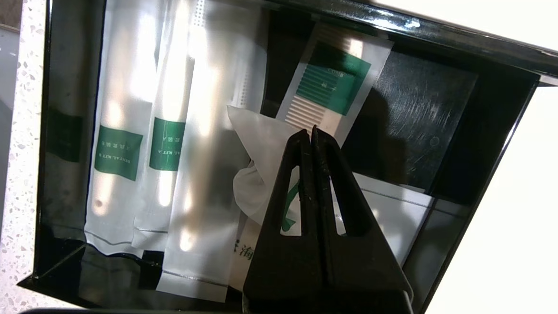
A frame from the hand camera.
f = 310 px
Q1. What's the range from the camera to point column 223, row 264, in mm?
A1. 191 millimetres

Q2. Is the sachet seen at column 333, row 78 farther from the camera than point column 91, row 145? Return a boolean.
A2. false

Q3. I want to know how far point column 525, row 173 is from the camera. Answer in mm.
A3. 176 millimetres

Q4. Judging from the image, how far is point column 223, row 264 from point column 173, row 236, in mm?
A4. 35 millimetres

